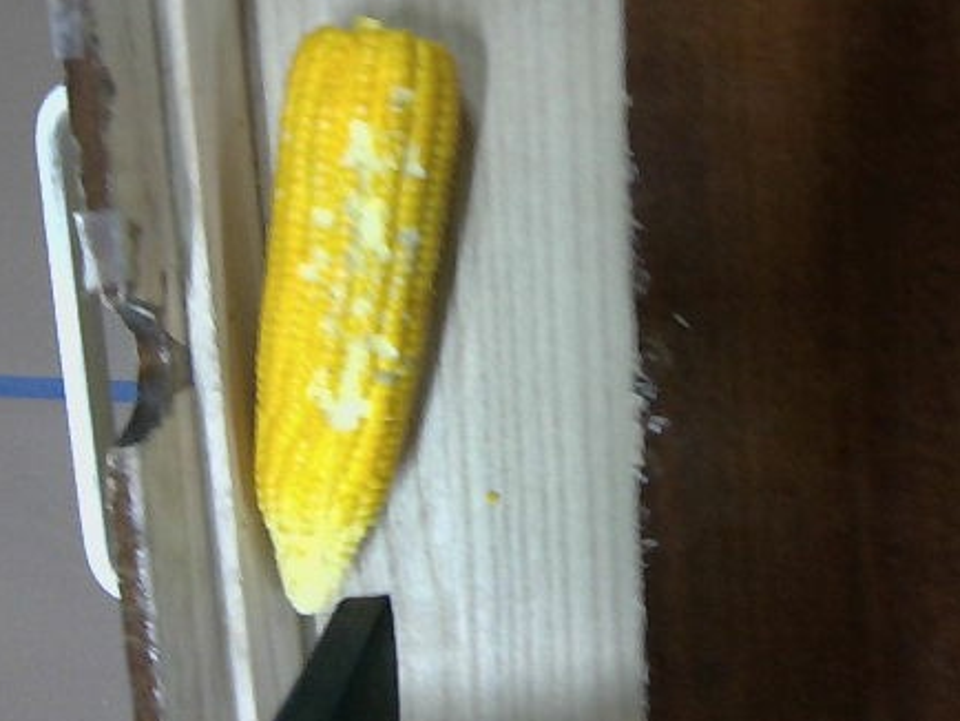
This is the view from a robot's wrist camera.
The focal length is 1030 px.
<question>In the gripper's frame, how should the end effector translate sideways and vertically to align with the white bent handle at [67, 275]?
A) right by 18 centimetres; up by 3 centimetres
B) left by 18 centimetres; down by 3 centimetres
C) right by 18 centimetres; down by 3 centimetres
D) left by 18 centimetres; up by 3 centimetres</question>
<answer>D</answer>
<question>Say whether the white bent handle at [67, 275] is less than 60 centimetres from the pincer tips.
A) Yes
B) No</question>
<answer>A</answer>
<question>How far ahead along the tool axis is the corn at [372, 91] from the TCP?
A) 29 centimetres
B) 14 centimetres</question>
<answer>B</answer>
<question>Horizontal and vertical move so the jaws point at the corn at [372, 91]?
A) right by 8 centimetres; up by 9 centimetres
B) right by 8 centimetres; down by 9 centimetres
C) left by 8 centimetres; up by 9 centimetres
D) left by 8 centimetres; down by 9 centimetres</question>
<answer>C</answer>
